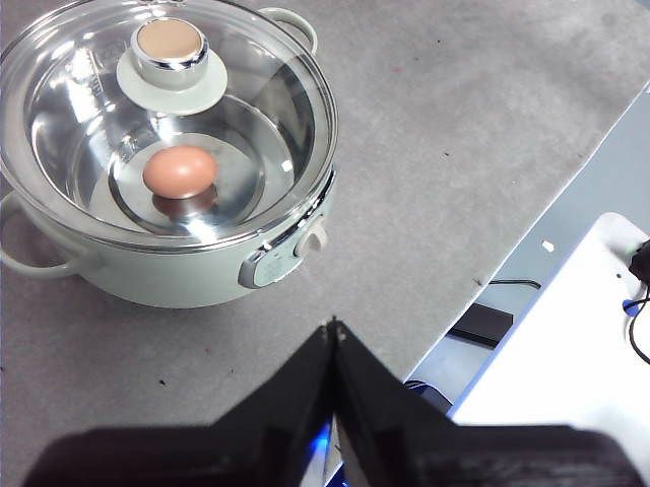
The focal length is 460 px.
Measured end to end, the egg @ (179, 171) is approximately 0.06 m.
The real width of the egg @ (179, 171) is roughly 0.05 m.
The camera depth at the lid @ (116, 117) is 0.40 m.
